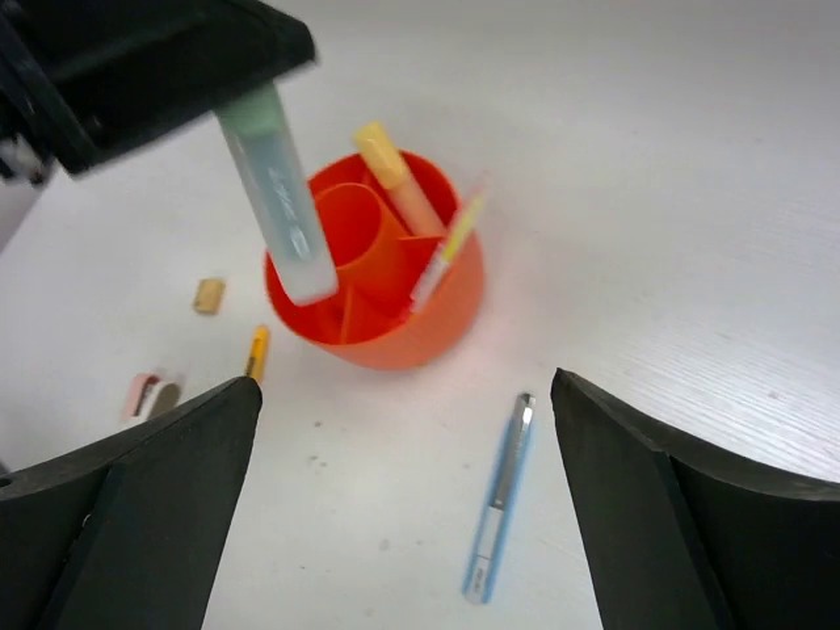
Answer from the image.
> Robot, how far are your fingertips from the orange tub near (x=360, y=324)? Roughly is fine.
21 centimeters away.
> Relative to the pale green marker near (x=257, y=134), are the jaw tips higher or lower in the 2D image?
The jaw tips are lower in the 2D image.
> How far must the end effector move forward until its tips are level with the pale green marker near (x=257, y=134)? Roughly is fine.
9 centimeters.
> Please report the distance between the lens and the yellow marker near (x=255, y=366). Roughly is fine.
Somewhere near 45 centimeters.
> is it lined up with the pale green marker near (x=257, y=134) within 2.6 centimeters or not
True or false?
false
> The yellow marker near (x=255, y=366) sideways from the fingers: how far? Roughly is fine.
For the yellow marker near (x=255, y=366): 14 centimeters to the left.
